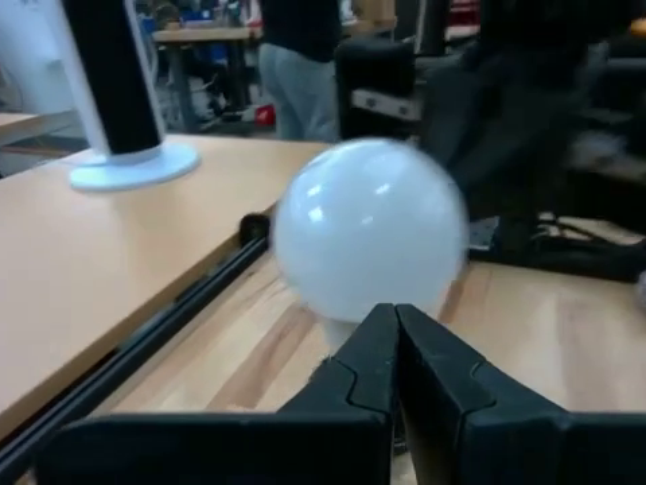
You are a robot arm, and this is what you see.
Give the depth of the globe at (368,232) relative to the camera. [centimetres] 11.0 cm
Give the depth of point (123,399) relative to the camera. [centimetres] 44.8 cm
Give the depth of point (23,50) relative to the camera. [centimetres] 407.0 cm
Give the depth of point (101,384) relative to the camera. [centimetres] 45.0 cm
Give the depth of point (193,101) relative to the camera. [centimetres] 312.4 cm
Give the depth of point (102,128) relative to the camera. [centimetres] 93.1 cm
